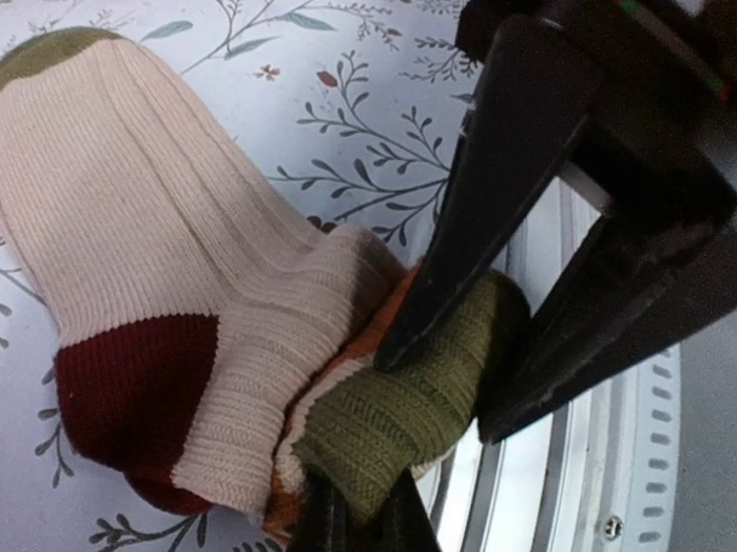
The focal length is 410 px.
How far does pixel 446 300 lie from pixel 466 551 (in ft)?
0.29

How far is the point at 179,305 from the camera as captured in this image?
0.10 metres

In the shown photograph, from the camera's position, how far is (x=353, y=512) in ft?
0.24

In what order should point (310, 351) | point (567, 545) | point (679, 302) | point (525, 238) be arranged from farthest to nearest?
1. point (525, 238)
2. point (567, 545)
3. point (310, 351)
4. point (679, 302)

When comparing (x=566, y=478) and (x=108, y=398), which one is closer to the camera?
(x=108, y=398)

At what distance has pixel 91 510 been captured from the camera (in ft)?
0.27

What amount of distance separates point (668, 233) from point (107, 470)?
142mm

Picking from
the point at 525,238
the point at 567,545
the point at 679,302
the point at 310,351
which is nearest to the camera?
the point at 679,302

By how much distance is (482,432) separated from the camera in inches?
3.59

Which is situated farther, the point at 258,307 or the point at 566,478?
the point at 566,478

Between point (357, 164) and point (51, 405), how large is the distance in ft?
0.43

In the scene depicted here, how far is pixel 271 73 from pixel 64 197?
96mm

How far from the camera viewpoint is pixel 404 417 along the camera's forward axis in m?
0.08

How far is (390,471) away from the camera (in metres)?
0.08

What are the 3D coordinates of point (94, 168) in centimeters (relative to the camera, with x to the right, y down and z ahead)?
(-8.5, -3.4, 10.6)

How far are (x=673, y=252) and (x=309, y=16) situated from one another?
0.625 ft

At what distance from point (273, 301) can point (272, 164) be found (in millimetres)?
58

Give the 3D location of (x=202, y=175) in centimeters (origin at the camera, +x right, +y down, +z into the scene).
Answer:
(-5.1, -3.1, 11.8)

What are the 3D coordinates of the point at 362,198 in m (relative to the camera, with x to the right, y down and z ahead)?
(-0.002, -0.027, 0.145)

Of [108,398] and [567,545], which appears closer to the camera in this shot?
[108,398]

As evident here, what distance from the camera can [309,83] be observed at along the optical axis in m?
0.16

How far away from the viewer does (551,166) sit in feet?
0.21

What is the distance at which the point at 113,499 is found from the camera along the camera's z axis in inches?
3.36
